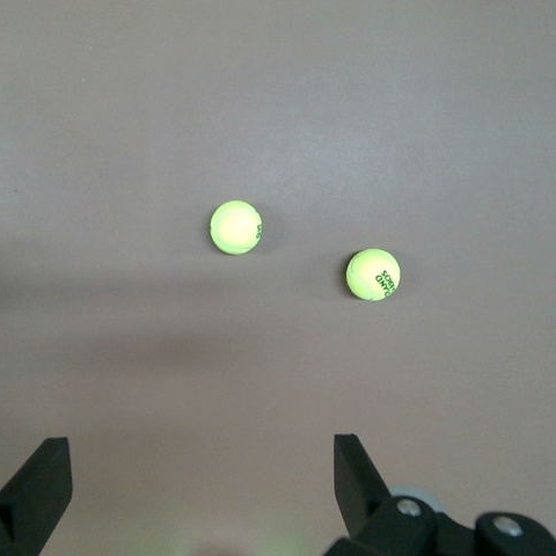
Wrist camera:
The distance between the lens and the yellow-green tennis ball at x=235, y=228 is 56.2 cm.
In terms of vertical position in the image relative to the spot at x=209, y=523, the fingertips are further up.
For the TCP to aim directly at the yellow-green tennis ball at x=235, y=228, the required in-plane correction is 1.9 cm to the right and 7.7 cm up.
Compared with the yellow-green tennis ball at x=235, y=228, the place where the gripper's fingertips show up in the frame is lower.
